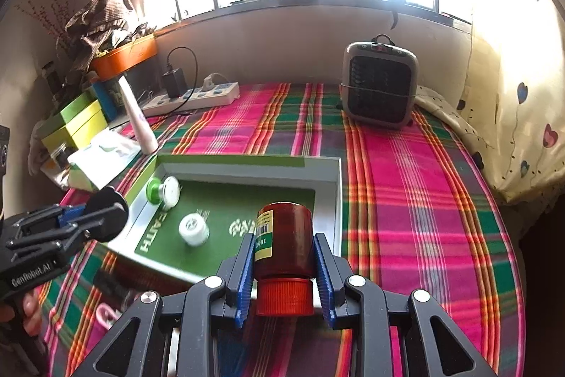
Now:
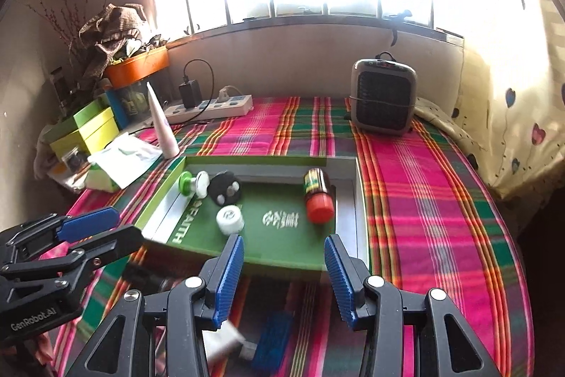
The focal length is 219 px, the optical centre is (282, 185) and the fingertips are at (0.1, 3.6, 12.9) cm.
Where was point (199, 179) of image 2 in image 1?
[167, 186]
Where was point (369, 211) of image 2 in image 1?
[352, 222]
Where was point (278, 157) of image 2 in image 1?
[254, 156]
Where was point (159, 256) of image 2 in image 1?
[126, 265]
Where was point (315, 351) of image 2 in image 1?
out of view
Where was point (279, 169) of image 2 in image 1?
[254, 169]
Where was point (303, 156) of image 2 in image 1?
[280, 155]
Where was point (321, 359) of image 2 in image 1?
out of view
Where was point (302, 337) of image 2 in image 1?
[260, 365]
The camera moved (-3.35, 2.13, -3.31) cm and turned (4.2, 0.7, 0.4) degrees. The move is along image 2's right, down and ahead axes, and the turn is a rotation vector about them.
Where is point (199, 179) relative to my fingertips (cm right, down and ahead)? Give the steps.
In image 1: (167, 186)
Lens distortion: too large to triangulate
Depth ≈ 26.0 cm
Right of the camera ≈ -10.3 cm
Down from the camera ≈ -0.7 cm
From the fingertips = (right, down, depth) - fingertips = (-10.3, -0.7, 26.0) - (0.1, 3.6, 12.9) = (-10.4, -4.3, 13.1) cm
Between the fingers? no
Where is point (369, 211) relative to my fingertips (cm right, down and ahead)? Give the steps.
In image 1: (352, 222)
Lens distortion: small
With the camera's turn undone = (352, 222) rotated by (-4.2, -0.7, -0.4) degrees = (350, 238)
Shift in y = 238 - 211 = 27 px
Pixels from centre = 238 - 185 = 53 px
Depth = (focal length · move down - pixels from centre · move ahead) / shift = (219 · 2.13 - 53 · (-3.31)) / 27 = (466.47 - (-175.43)) / 27 = 641.9 / 27 = 23.8 cm
Right of the camera ≈ 10.0 cm
Down from the camera ≈ 3.0 cm
From the fingertips = (right, down, depth) - fingertips = (10.0, 3.0, 23.8) - (0.1, 3.6, 12.9) = (9.9, -0.6, 10.9) cm
Between the fingers? no
